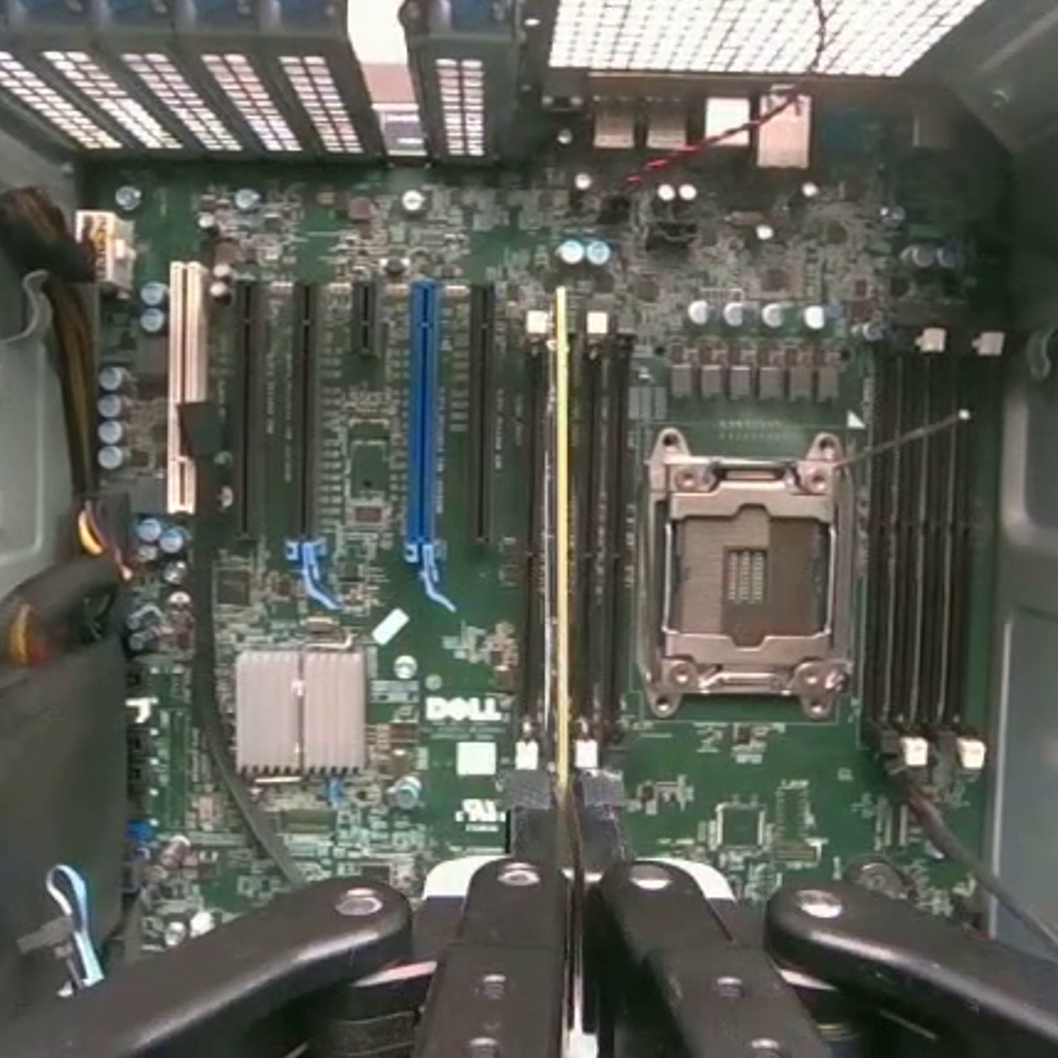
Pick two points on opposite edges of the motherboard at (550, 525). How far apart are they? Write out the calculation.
Actual size ≈ 30.7 cm
Edge pixels: (135, 543), (993, 506)
Size in the image = sqrt((993 - 135)^2 + (543 - 506)^2) = 859 px
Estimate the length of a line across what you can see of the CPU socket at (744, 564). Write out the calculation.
Actual size ≈ 8.3 cm
Edge pixels: (742, 693), (746, 458)
Size in the image = sqrt((746 - 742)^2 + (693 - 458)^2) = 235 px
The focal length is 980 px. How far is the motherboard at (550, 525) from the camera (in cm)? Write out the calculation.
Distance from the camera = focal length * actual size / size in the image = 980 * 30.7 / 859 = 35.0 cm
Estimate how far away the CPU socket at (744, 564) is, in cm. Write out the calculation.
Distance from the camera = focal length * actual size / size in the image = 980 * 8.3 / 235 = 34.6 cm
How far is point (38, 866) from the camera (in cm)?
25.8
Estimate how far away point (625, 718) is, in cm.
34.9
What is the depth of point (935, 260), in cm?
34.1
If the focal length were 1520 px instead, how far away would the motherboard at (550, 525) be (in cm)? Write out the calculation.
Distance from the camera = focal length * actual size / size in the image = 1520 * 30.7 / 859 = 54.3 cm
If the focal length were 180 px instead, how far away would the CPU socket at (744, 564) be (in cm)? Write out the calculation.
Distance from the camera = focal length * actual size / size in the image = 180 * 8.3 / 235 = 6.4 cm
